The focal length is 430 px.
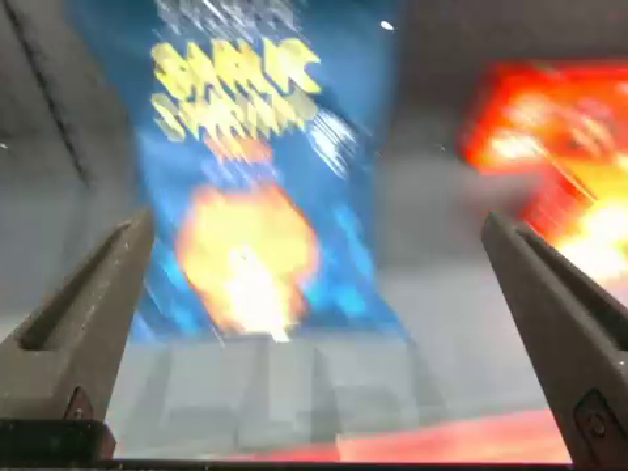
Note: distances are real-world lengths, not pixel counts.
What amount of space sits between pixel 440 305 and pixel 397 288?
0.120 ft

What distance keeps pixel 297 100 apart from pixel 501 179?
10.60 inches

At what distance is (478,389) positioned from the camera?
0.303 metres

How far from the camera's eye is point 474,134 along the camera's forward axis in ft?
1.638

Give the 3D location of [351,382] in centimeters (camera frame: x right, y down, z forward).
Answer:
(2.6, 10.3, 30.2)

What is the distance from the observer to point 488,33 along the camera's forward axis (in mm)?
448

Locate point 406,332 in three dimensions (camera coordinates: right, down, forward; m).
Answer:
(0.071, 0.075, 0.333)

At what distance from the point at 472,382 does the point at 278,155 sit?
21.5cm

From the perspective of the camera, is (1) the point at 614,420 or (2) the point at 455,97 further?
(2) the point at 455,97

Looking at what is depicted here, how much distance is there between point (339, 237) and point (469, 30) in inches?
11.86

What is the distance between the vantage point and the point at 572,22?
456 mm

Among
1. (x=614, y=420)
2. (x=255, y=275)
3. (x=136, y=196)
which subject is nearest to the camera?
(x=614, y=420)

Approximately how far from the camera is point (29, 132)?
0.392 metres

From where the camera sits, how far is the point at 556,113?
474 mm

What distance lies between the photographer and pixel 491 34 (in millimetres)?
450

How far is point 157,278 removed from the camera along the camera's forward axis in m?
0.278

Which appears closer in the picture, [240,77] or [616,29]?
[240,77]

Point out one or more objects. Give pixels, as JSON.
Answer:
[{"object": "blue bag", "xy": [247, 196]}]
